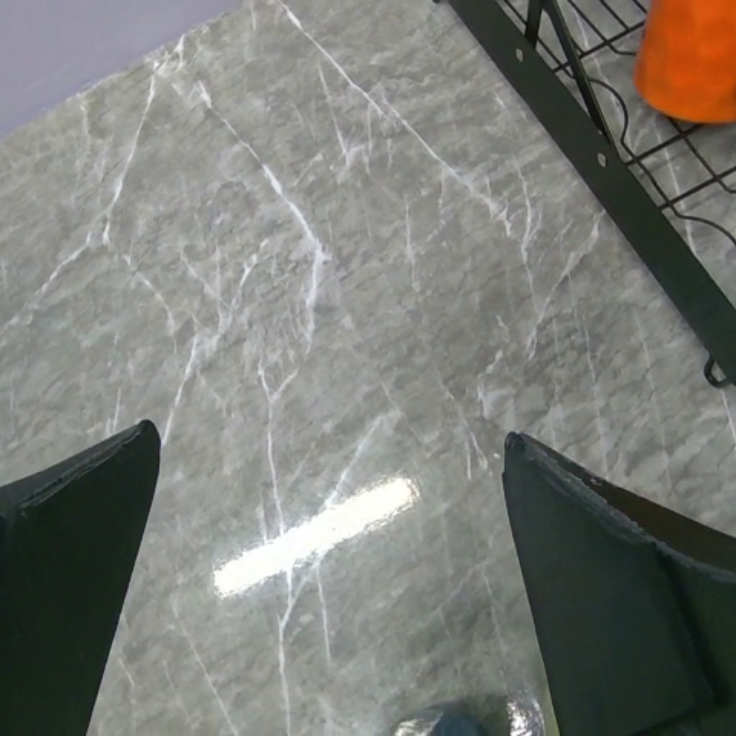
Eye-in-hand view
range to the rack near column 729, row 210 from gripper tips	37.1 cm.
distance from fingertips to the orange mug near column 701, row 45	32.6 cm.
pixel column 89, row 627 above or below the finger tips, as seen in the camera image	Below.
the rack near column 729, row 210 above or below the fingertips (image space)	Above.
